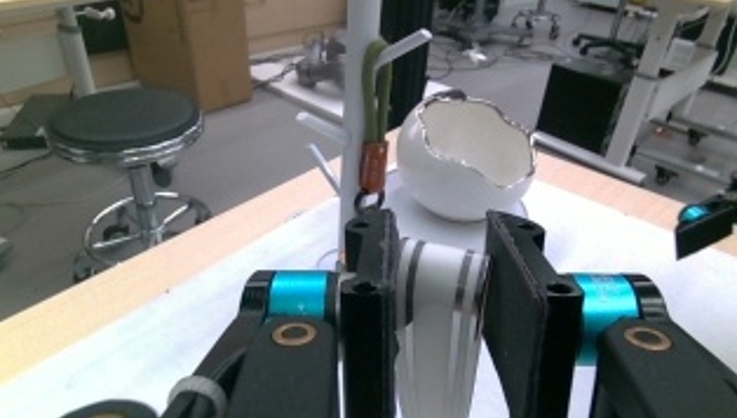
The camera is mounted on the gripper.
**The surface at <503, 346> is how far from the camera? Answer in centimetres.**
Around 8.9 centimetres

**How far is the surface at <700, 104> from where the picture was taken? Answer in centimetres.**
Around 272.3 centimetres

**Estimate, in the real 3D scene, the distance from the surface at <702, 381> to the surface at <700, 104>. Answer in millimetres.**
Around 3259 millimetres

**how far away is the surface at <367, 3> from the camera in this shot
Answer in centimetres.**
Around 30.7 centimetres

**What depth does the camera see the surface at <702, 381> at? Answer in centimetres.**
Around 5.8 centimetres

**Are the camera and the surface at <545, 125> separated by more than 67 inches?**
Yes

